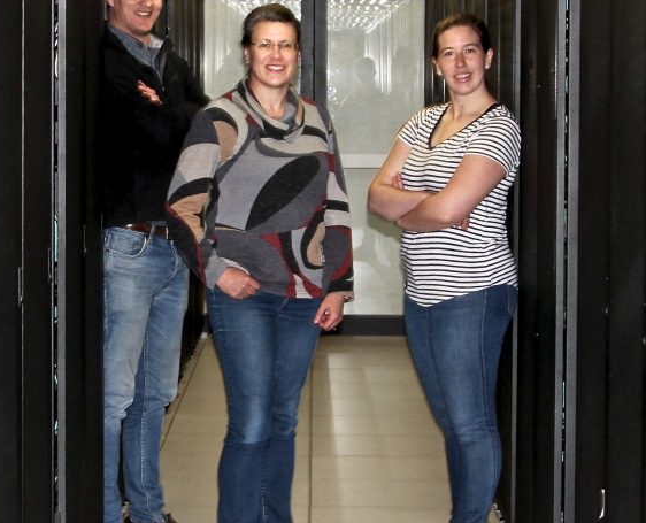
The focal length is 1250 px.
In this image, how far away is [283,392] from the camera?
3.53 metres

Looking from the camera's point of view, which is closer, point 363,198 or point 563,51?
point 563,51

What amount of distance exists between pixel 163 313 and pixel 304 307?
65cm

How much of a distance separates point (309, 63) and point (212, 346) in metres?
1.92

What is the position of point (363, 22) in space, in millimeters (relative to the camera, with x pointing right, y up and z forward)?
(262, 1536, 8046)

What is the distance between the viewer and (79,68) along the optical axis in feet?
11.2

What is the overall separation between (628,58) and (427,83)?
16.4 feet

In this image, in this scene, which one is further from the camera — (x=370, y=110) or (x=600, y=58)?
(x=370, y=110)

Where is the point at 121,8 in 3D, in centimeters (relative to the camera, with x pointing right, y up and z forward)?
(-61, 76, 373)

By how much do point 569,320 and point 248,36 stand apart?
1.16 metres

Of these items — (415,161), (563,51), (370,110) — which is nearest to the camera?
(563,51)

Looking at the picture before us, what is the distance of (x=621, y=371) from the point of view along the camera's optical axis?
2.76 metres

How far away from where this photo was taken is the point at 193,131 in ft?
11.1

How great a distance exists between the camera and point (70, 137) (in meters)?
3.30

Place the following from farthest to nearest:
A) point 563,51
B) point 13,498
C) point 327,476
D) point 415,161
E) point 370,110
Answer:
point 370,110, point 327,476, point 415,161, point 563,51, point 13,498

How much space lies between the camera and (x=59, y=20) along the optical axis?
125 inches

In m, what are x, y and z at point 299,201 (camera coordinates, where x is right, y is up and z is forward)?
(-0.07, 0.16, 3.45)

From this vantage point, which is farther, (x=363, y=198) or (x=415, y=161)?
(x=363, y=198)

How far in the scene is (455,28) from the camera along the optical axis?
12.2ft

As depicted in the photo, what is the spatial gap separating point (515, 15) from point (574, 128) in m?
0.89

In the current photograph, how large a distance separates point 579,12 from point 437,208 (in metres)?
0.69

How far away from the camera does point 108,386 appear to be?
12.5 feet

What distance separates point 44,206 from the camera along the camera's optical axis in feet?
9.94
